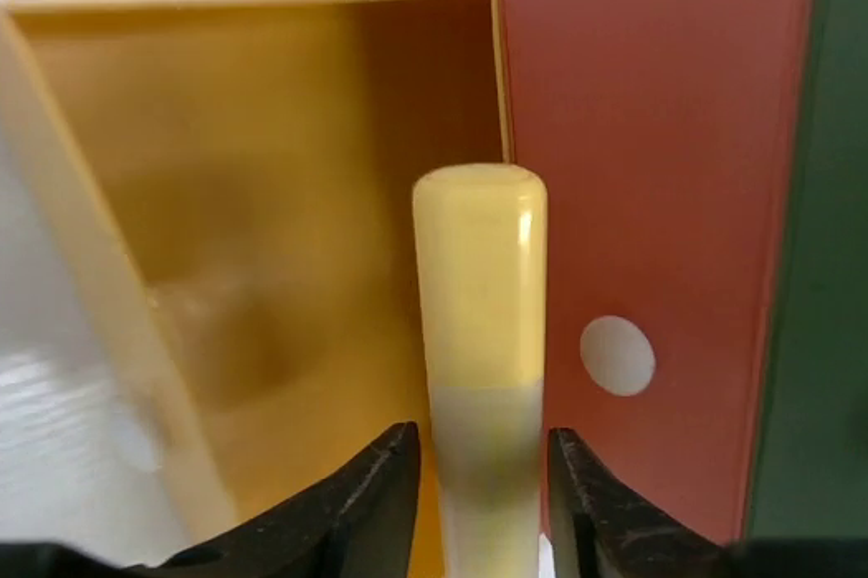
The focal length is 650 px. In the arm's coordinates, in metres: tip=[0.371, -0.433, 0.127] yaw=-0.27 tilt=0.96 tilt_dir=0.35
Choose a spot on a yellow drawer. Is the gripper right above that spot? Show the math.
Yellow drawer: at (222, 154)
Where the gripper would land: (481, 439)
Gap right in the picture ≈ -0.002 m
Gap up in the picture ≈ 0.059 m
Picture right, in the arm's axes = (cos(yaw), sin(yaw)) = (cos(-0.27), sin(-0.27)) = (0.964, -0.267)
Picture up, in the arm's axes = (-sin(yaw), cos(yaw)) = (0.267, 0.964)
Move = gap right × picture right + gap up × picture up = -0.002 × (0.964, -0.267) + 0.059 × (0.267, 0.964) = (0.014, 0.057) m
New position = tip + move = (0.371, -0.433) + (0.014, 0.057) = (0.385, -0.376) m
Length of the move = √(0.014² + 0.057²) = 0.059 m
Lined up (within 0.02 m)? 0.059 ≥ 0.02, so no
